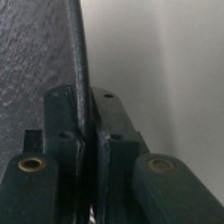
I want the depth gap: how far behind the plate at 22,57 is the point at 2,85 (meters)? Format: JSON
Answer:
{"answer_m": 0.027}
I want the depth gap: how far behind the point at 124,157 is the point at 151,149 (meters)? Format: JSON
Answer:
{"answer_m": 0.151}
What's the range from the camera to the point at 75,21 (meters)? Format: JSON
Answer:
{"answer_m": 0.087}
The point at 194,103 — depth (meters)? Format: JSON
Answer:
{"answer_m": 0.206}
The point at 215,157 closer than 0.1m to the lens? Format: JSON
Answer:
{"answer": false}
What's the distance from my viewpoint to the point at 3,103 (meters)? Format: JSON
Answer:
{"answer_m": 0.197}
